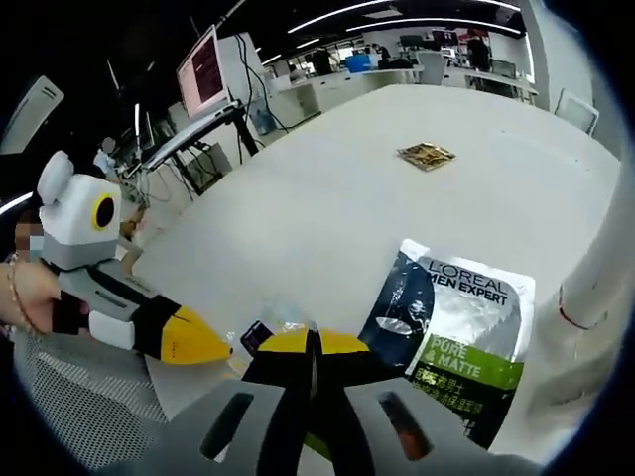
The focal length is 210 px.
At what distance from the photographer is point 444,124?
303 millimetres

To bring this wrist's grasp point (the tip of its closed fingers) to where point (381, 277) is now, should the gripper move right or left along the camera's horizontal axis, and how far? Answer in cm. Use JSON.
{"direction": "right", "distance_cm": 3.7}

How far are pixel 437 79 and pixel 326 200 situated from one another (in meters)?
1.89

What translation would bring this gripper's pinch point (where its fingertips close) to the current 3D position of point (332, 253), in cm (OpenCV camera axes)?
(0.4, -4.3, 4.9)

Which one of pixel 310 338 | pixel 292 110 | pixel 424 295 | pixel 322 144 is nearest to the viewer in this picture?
pixel 310 338

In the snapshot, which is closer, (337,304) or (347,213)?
(337,304)

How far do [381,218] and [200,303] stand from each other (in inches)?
7.68

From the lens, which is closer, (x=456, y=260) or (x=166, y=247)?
(x=456, y=260)

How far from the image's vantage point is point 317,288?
157mm

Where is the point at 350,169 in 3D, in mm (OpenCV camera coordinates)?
(48, -93, 266)

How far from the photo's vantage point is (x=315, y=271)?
0.556 ft

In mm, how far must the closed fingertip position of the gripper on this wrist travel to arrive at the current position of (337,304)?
18

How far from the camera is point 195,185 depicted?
4.533ft

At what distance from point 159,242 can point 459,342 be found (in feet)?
1.46

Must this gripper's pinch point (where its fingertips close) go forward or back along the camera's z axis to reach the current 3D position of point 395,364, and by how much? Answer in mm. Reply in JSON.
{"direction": "back", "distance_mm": 30}

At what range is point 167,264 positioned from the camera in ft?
0.83

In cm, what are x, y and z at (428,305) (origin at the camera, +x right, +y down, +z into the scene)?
(7.2, 4.3, 11.5)

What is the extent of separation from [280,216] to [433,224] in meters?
0.16

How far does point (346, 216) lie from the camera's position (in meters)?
0.20

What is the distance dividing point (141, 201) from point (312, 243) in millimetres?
1766

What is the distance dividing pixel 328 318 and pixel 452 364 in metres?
0.09

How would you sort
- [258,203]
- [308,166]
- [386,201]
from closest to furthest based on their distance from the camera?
[386,201], [258,203], [308,166]

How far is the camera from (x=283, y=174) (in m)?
0.32

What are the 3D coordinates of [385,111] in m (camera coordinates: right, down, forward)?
(0.175, -0.315, 0.430)

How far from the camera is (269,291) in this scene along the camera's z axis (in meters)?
0.17

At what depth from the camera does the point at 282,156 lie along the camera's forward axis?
0.38 metres

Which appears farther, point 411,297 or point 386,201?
point 386,201
